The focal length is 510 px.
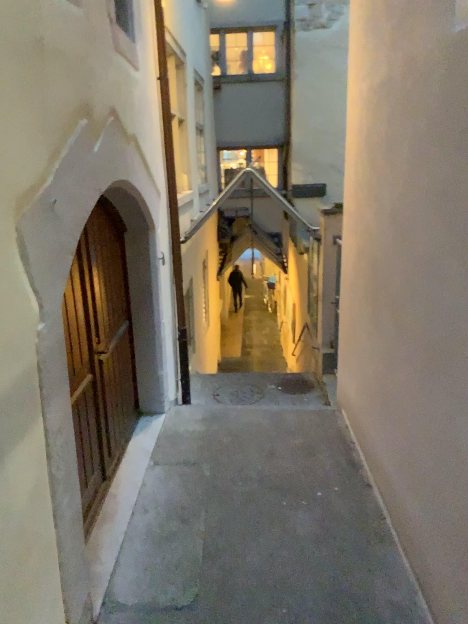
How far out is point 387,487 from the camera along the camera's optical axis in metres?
3.30

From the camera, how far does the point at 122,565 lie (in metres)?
2.97

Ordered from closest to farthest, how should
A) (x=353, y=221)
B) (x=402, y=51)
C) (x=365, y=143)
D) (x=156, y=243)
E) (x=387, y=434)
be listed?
(x=402, y=51)
(x=387, y=434)
(x=365, y=143)
(x=353, y=221)
(x=156, y=243)

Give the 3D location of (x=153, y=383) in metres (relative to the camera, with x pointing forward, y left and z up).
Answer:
(4.93, 0.76, -0.75)

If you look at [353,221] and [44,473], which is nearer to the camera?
[44,473]

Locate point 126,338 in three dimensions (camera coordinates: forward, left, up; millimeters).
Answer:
(4668, 968, -307)

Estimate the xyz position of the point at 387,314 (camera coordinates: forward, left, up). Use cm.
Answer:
(322, -97, -6)

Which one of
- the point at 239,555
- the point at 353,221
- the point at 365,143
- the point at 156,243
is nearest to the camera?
the point at 239,555

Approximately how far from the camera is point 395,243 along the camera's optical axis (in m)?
3.03

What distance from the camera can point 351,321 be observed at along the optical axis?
4.49m

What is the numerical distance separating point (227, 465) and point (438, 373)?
2137mm

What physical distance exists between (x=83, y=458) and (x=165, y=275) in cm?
210

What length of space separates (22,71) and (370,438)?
320 cm

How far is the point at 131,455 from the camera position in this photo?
4.18 meters

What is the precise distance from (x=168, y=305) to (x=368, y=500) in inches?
98.9

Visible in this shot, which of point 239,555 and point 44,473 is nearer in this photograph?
point 44,473

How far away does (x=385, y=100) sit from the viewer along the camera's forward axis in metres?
3.17

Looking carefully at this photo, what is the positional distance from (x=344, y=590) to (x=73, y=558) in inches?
57.7

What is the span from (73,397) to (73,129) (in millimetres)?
1647

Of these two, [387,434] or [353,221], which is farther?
[353,221]

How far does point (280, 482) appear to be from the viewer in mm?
3744

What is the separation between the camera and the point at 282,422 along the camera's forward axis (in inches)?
187

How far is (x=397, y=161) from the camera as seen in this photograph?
2949mm
